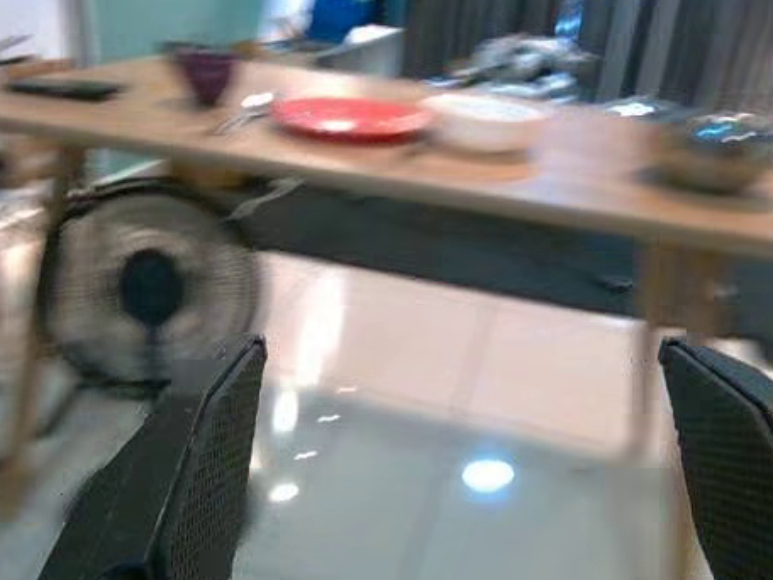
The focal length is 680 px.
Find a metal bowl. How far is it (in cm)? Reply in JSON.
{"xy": [716, 151], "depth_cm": 79.2}
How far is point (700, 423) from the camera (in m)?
0.096
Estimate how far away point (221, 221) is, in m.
0.977
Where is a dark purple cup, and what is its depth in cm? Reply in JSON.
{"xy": [205, 72], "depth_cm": 91.1}
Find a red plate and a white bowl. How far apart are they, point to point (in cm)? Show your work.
Red plate: at (350, 119), depth ≈ 90.0 cm
White bowl: at (490, 122), depth ≈ 85.0 cm
Offset in the image plane ≈ 17.9 cm
Depth offset = 90.0 − 85.0 = 5.0 cm
Total distance = √(offset in the image plane² + depth offset²) = √(17.9² + 5.0²) = 18.6 cm
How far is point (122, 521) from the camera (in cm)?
6.8
